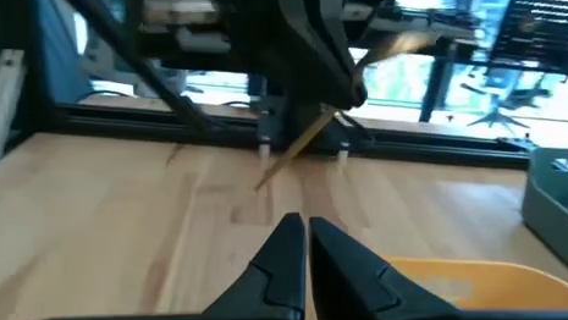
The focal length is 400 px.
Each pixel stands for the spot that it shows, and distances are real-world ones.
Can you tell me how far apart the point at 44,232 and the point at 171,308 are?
0.148m

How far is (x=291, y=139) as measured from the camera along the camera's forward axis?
0.546 meters

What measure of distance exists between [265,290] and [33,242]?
0.339 m

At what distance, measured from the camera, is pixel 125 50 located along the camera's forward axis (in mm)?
484

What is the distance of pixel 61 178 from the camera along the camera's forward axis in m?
0.422

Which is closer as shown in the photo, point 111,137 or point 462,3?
point 111,137

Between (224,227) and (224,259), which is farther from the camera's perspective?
(224,227)

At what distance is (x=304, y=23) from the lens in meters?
0.220

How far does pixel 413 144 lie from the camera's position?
0.584m

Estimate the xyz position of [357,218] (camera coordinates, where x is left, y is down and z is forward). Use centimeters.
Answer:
(-7.8, 6.2, 41.9)

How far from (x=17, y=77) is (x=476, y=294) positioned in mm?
532

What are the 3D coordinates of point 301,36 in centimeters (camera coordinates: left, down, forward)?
(-0.9, -6.7, 21.5)

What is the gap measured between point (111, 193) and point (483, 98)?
3.279 meters

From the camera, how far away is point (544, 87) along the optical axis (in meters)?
3.047

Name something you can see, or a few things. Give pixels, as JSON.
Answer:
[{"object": "handle", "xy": [301, 144]}]

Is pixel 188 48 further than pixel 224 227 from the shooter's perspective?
No

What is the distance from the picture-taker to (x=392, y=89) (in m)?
3.193

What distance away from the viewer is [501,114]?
10.338ft
